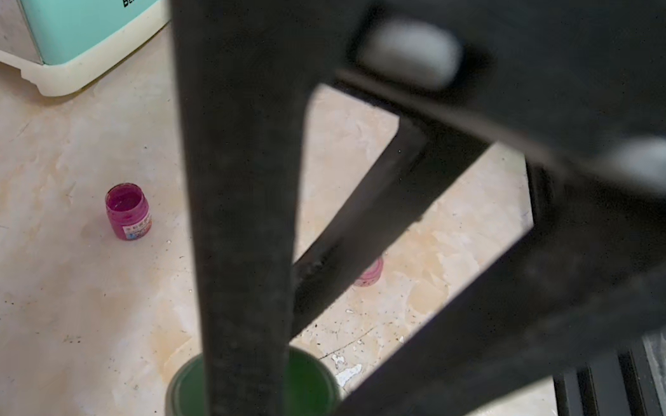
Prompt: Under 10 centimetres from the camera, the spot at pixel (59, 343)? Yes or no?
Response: No

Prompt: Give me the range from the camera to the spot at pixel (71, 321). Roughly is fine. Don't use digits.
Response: Twenty-seven centimetres

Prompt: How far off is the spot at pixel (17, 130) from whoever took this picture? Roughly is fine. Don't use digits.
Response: Thirty-eight centimetres

